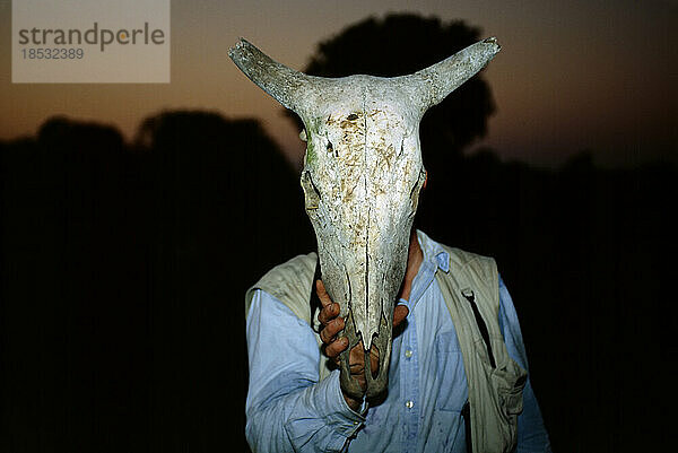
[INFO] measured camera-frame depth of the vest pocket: 1.68 m.
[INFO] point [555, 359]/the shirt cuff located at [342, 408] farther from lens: Point [555, 359].
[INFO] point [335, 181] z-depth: 1.31 m.
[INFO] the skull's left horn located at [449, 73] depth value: 1.46 m.
